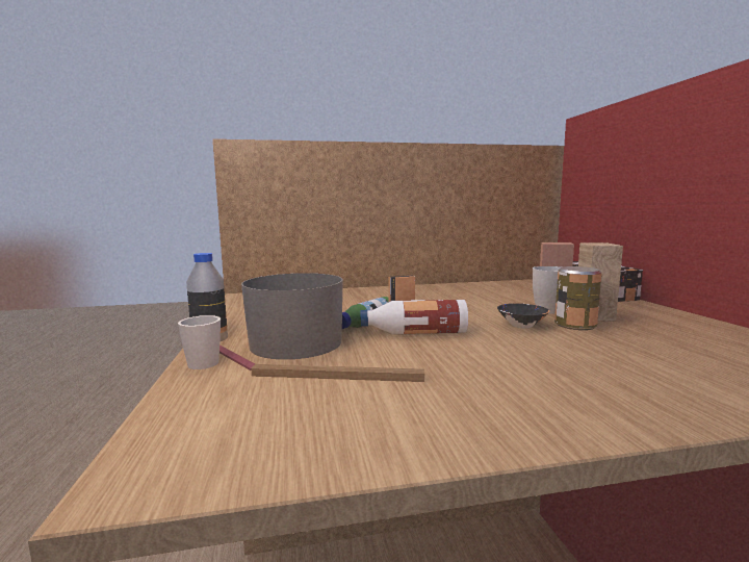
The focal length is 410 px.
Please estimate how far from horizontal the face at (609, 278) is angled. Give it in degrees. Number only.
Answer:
90
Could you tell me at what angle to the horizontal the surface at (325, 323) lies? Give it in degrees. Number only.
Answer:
87
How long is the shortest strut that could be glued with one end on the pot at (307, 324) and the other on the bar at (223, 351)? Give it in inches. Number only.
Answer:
0.9
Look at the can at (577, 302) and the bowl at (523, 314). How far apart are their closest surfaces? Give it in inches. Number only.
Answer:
0.7
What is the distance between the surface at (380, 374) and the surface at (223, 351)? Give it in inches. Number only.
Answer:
10.8
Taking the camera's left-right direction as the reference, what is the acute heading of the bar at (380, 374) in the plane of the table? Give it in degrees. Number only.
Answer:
6
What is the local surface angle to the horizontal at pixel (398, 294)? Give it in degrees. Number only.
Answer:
90
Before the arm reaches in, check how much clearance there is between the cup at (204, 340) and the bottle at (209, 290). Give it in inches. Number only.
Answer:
2.7
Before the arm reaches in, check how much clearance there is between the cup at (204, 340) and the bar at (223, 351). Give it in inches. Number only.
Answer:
0.6
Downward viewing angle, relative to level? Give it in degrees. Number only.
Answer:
10
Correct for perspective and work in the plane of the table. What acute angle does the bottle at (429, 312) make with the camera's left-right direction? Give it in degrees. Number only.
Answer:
2
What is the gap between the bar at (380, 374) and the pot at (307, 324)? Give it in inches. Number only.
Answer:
1.9
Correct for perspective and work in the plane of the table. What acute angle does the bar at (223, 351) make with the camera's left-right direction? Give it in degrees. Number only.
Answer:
46
